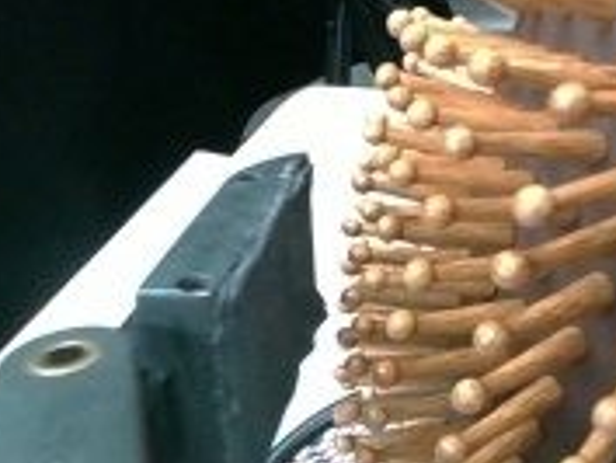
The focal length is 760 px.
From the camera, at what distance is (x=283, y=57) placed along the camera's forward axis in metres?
1.63

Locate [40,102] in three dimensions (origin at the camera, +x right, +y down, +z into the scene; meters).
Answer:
(-0.433, -0.217, 1.341)

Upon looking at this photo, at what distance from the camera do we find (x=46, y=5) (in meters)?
1.31

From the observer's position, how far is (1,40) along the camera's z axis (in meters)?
1.28

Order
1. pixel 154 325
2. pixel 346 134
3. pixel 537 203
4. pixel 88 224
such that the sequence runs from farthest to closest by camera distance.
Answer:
pixel 88 224
pixel 346 134
pixel 154 325
pixel 537 203

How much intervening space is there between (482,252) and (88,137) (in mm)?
1402

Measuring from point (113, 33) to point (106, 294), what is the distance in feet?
3.31

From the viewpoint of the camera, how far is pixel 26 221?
4.496 feet

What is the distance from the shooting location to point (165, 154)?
1.51 meters

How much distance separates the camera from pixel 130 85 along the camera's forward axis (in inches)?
56.43

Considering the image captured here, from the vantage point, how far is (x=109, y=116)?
1423mm

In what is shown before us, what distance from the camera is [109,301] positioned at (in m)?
0.47

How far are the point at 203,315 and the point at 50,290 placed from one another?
141.3 centimetres

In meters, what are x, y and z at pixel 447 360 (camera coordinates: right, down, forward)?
(0.014, 0.012, 0.073)

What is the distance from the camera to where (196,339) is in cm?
7.7

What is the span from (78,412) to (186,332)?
0.53 inches

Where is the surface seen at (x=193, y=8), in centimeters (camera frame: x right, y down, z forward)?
(-21.3, -42.3, 146.8)

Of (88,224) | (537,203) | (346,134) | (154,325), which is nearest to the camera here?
(537,203)

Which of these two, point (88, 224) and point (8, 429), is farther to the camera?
point (88, 224)

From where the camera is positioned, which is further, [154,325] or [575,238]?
[154,325]

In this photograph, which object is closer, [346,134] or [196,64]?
[346,134]

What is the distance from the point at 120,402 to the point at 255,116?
1579 millimetres
